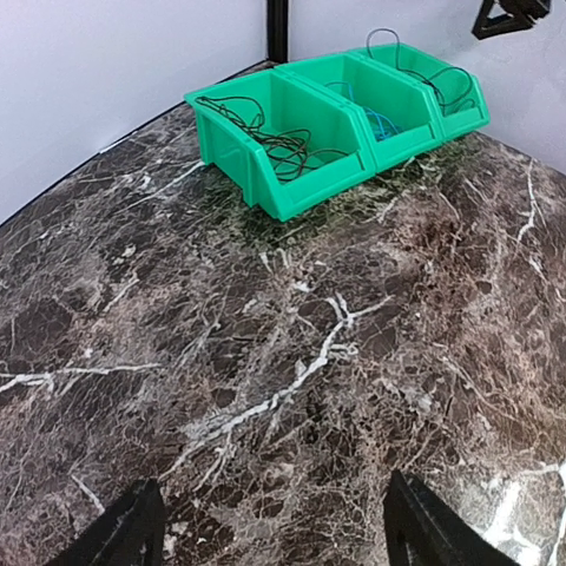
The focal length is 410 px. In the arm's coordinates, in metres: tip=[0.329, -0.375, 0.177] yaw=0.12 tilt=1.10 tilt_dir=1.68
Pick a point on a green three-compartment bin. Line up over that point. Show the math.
Green three-compartment bin: pixel (361, 112)
Where the gripper would land: (274, 537)
Gap right in the image: about 0.093 m
Gap up in the image: about 0.346 m
Image right, in the arm's axes = (cos(yaw), sin(yaw)) = (cos(0.12), sin(0.12)) = (0.993, 0.120)
Image up, in the arm's axes = (-sin(yaw), cos(yaw)) = (-0.120, 0.993)
Move = gap right * image right + gap up * image up = 0.093 * (0.993, 0.120) + 0.346 * (-0.120, 0.993) = (0.051, 0.355) m
Target = tip + move = (0.329, -0.375) + (0.051, 0.355) = (0.380, -0.020) m
Distance to move = sqrt(0.051^2 + 0.355^2) = 0.359 m
Lined up before the move (within 0.02 m)? 0.359 >= 0.02, so no
